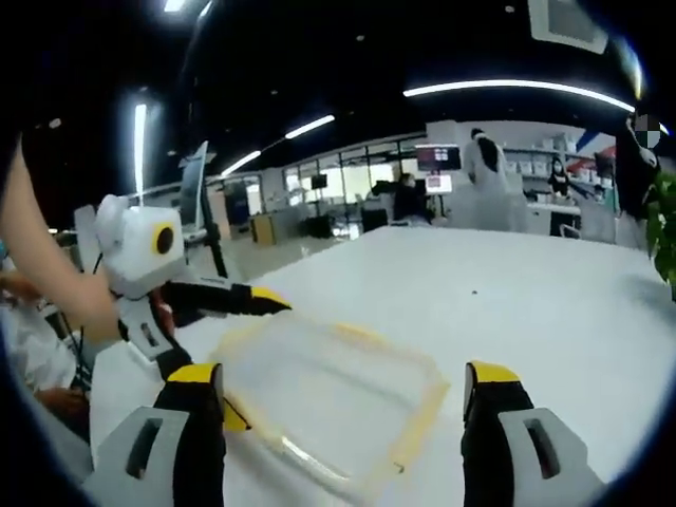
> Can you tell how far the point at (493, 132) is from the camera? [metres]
3.606
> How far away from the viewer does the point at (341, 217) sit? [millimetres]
5024
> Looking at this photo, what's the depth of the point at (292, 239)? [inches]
194.8
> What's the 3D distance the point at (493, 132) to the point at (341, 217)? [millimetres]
4225
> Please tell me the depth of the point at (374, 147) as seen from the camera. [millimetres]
4932
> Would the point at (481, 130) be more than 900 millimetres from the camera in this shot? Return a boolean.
True
